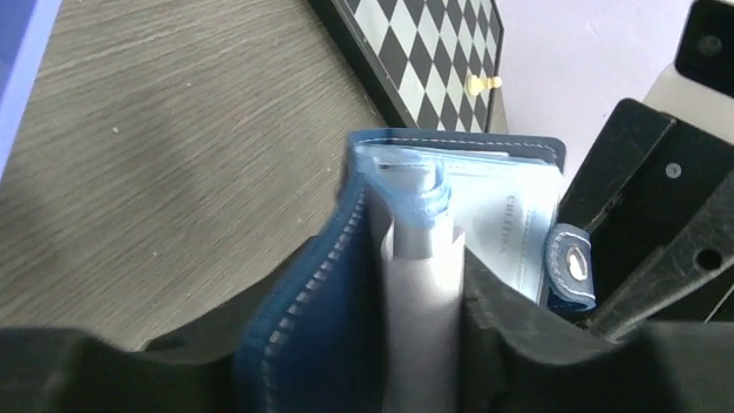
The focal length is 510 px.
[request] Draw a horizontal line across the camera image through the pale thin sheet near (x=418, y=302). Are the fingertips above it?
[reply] yes
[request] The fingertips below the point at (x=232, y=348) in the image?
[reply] no
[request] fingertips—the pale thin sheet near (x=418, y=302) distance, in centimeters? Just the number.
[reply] 6.2
